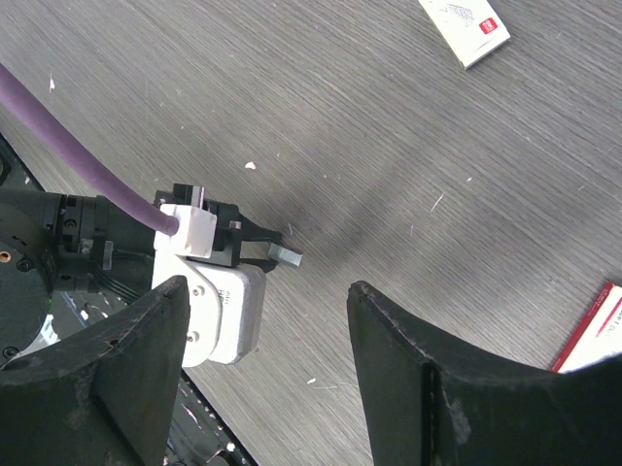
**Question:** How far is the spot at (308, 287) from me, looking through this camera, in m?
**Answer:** About 0.337 metres.

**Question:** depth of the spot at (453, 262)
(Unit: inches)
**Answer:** Estimated at 11.6 inches.

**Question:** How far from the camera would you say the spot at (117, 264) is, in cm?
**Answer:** I'd estimate 22.3 centimetres.

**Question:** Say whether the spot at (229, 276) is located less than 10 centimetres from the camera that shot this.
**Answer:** no

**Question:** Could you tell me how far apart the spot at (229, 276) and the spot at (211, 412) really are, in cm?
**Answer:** They're about 26.2 centimetres apart.

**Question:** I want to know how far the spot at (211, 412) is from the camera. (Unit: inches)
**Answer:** The spot at (211, 412) sits about 14.9 inches away.

